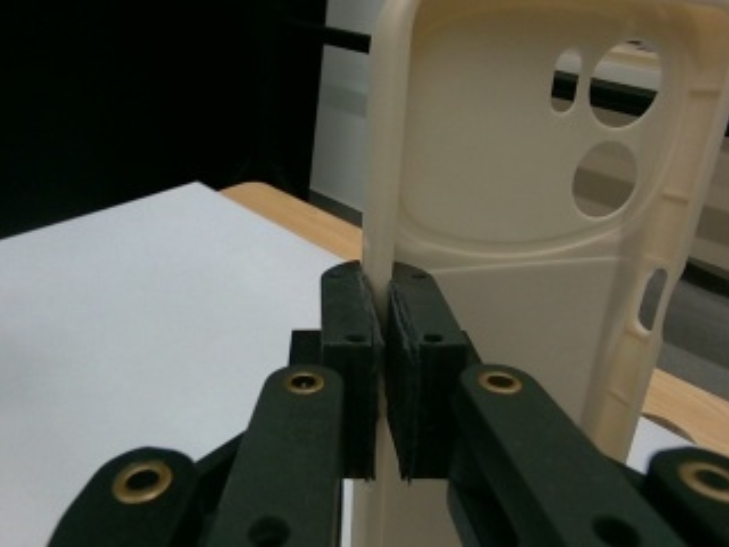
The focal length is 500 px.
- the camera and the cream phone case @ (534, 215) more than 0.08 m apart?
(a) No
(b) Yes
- b
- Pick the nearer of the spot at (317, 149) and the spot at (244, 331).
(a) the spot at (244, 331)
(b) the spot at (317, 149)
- a
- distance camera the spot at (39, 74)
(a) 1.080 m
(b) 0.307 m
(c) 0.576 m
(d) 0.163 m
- a
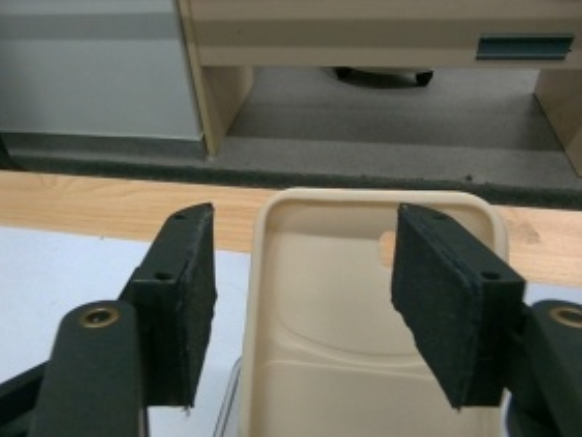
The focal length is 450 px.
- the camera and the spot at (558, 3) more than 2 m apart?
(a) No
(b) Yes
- a
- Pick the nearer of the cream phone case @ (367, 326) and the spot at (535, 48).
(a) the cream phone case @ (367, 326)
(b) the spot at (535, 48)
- a
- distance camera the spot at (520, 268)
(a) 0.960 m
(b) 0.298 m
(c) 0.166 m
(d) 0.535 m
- b
